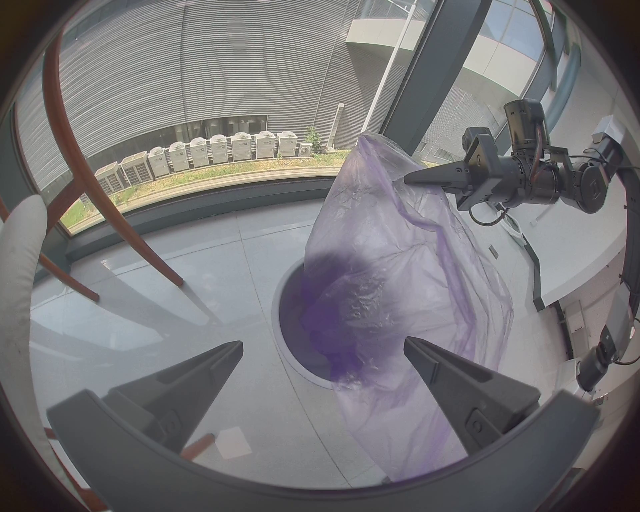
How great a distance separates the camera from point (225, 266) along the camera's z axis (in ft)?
1.581

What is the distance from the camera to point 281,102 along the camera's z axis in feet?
1.403

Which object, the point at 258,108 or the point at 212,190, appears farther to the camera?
the point at 212,190

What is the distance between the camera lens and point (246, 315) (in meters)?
0.426

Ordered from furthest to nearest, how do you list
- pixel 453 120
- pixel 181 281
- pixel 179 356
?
1. pixel 453 120
2. pixel 181 281
3. pixel 179 356

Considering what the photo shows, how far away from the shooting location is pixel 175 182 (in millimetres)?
466

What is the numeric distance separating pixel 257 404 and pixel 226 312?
0.804ft

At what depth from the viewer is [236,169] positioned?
1.834 feet

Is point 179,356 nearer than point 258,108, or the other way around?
point 179,356

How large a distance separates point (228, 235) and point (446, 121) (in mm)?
1284

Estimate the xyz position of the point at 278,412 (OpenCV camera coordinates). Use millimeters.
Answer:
(-100, 373, 318)

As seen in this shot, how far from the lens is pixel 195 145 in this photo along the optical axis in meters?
0.413

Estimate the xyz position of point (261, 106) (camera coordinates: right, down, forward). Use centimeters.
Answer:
(-18.0, -46.0, 41.4)

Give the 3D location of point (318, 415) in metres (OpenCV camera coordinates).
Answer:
(-0.005, 0.394, 0.334)

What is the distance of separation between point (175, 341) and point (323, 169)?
2.722ft

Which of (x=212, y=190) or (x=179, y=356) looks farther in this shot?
(x=212, y=190)

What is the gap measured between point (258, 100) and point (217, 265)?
518mm

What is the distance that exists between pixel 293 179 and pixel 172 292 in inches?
24.06

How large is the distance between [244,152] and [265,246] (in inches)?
13.50

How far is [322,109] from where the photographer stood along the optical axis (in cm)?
49.6

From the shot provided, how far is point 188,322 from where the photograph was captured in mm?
369

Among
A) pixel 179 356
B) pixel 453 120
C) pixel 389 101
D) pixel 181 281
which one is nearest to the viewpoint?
pixel 179 356

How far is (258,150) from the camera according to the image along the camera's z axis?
1.770ft
